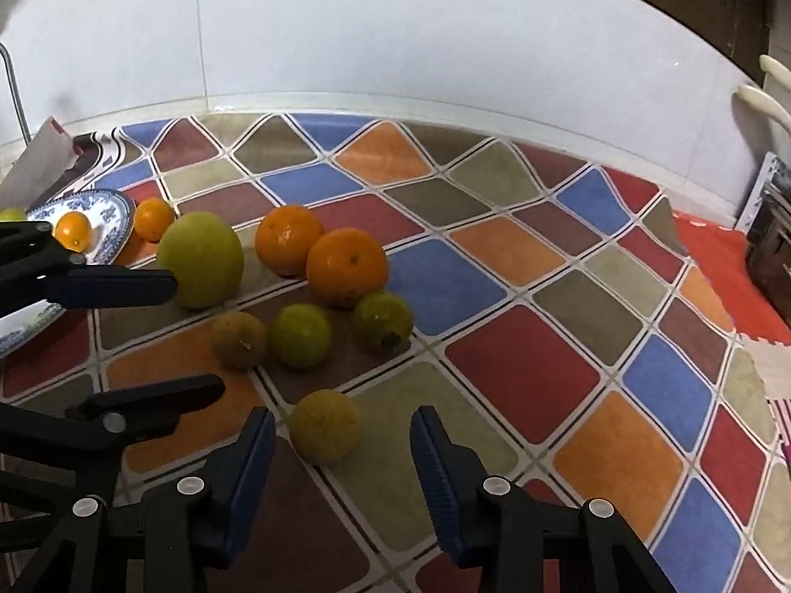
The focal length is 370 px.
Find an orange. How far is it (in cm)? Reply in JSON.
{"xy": [348, 261], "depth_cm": 17.8}
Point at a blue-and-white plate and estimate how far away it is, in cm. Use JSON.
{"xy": [108, 209], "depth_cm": 26.4}
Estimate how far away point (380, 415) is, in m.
0.156
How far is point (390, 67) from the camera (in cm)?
30.4
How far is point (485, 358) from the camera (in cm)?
17.7
